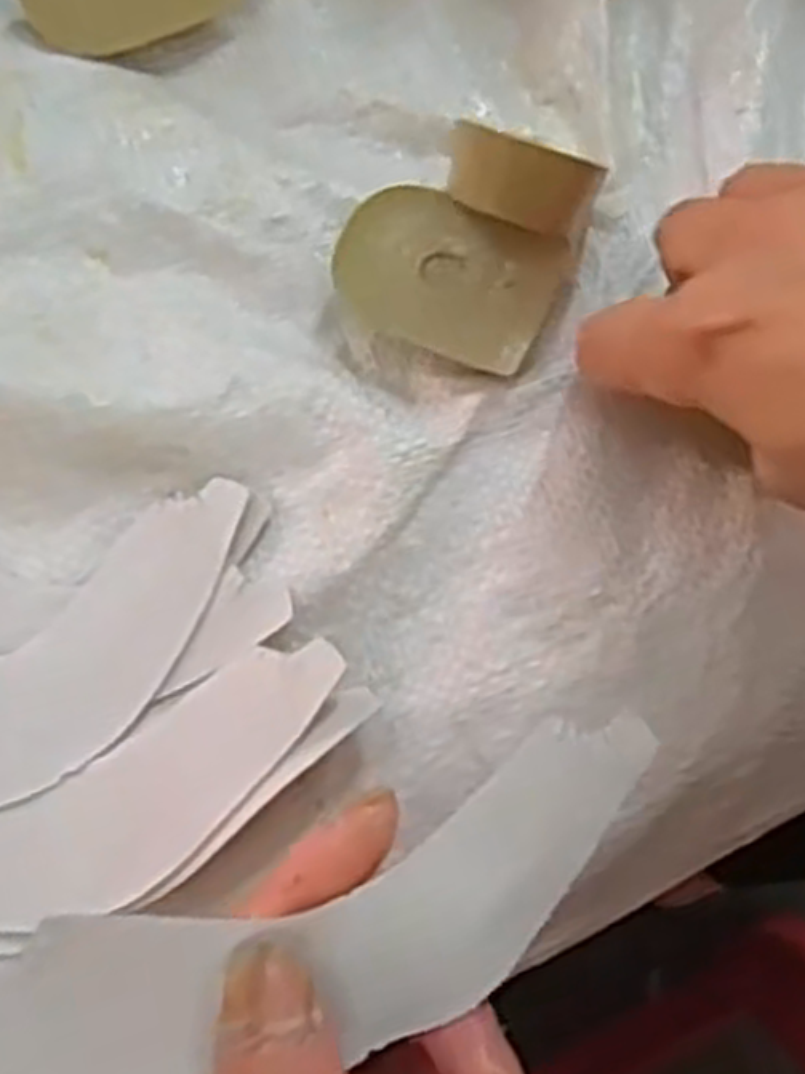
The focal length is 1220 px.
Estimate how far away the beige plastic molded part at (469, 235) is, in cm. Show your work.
Edge pixels: (502, 131), (426, 356)
Physical size: about 6.1 cm
Size in the image = sqrt((502 - 426)^2 + (356 - 131)^2) = 237 px
Distance from the camera = focal length * physical size / size in the image = 1220 * 6.1 / 237 = 31.4 cm
